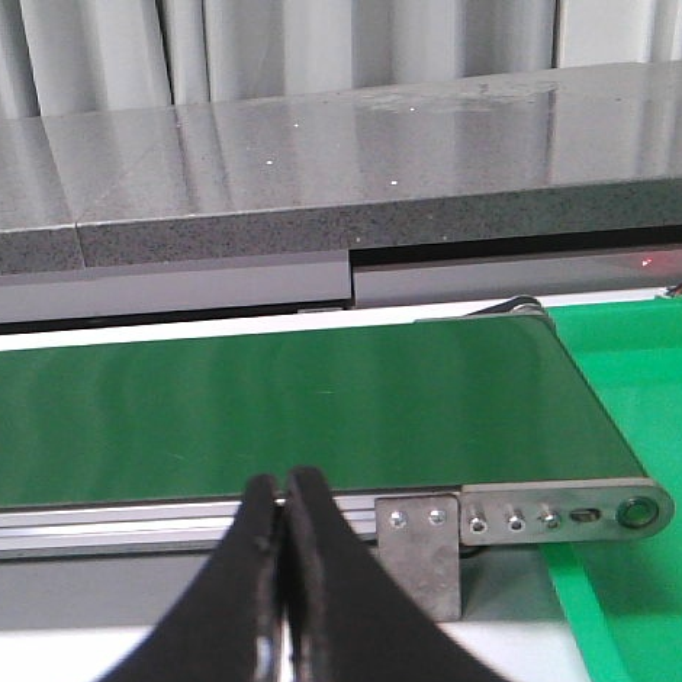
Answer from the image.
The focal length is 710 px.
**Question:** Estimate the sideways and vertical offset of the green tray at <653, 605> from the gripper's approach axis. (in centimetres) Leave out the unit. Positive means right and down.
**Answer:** 15.9, 15.0

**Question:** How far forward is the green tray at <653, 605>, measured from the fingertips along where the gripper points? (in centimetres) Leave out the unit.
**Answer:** 15.4

